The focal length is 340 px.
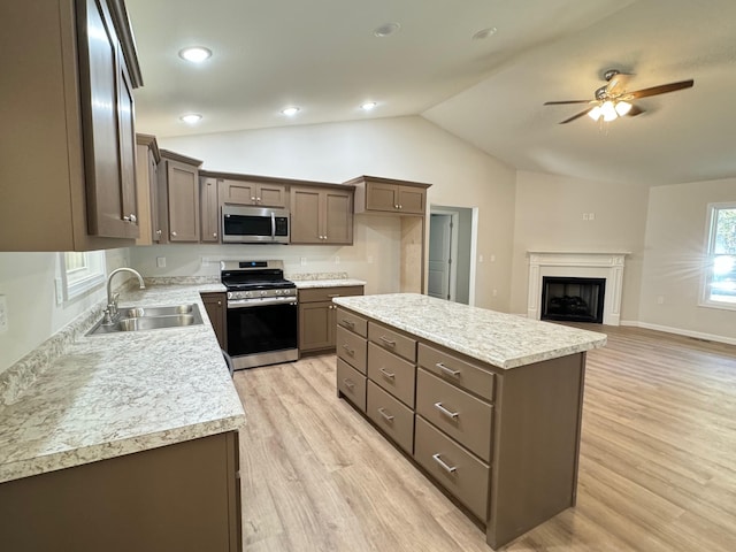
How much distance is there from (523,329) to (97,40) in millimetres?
2100

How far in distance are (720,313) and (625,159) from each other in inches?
108

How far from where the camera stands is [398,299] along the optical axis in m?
2.91

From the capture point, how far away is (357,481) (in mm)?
2027

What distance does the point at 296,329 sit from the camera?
3.98 metres

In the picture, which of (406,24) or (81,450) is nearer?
(81,450)

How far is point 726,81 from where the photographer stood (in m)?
3.17

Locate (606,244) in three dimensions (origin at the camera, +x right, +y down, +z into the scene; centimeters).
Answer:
(432, -57, 620)

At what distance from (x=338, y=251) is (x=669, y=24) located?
3.88 m

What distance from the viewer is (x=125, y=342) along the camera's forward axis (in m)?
1.68

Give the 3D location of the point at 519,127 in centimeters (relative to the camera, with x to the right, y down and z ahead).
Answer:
(216, -213, 490)

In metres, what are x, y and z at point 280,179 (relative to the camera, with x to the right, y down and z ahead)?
(-1.04, -1.13, 4.04)

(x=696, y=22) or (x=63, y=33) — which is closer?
(x=63, y=33)

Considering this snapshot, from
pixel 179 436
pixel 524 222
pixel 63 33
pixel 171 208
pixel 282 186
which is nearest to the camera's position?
pixel 63 33

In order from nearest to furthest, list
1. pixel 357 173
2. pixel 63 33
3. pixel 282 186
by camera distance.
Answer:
1. pixel 63 33
2. pixel 282 186
3. pixel 357 173

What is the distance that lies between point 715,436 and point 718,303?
12.7 feet

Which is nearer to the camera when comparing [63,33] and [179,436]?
[63,33]

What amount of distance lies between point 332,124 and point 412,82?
144 cm

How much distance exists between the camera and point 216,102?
9.67ft

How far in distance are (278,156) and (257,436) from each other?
329cm

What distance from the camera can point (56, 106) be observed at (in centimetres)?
74

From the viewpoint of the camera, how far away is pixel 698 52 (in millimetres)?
2932

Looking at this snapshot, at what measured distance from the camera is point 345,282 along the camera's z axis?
14.4 ft
